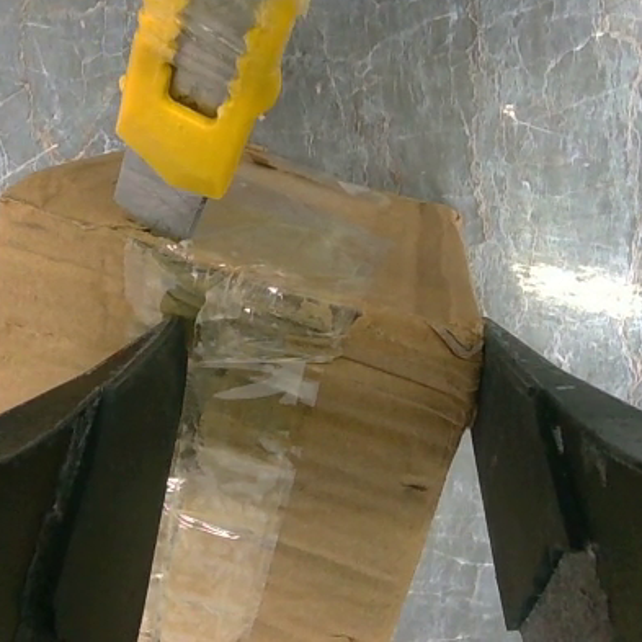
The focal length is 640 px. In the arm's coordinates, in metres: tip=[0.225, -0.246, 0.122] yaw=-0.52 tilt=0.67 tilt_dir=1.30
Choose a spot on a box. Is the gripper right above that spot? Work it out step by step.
Box: pixel (334, 368)
Going straight down, the gripper lands at: (324, 332)
Error right in the image ≈ 0.005 m
Error up in the image ≈ -0.001 m
Image right, in the arm's axes = (cos(yaw), sin(yaw)) = (cos(-0.52), sin(-0.52)) = (0.868, -0.497)
Image up, in the arm's axes = (-sin(yaw), cos(yaw)) = (0.497, 0.868)
Move = error right × image right + error up × image up = 0.005 × (0.868, -0.497) + (-0.001) × (0.497, 0.868) = (0.004, -0.003) m
New position = tip + move = (0.225, -0.246) + (0.004, -0.003) = (0.229, -0.249) m
Distance to move = √(0.004² + (-0.003)²) = 0.005 m
Lined up (within 0.02 m)? 0.005 < 0.02, so yes
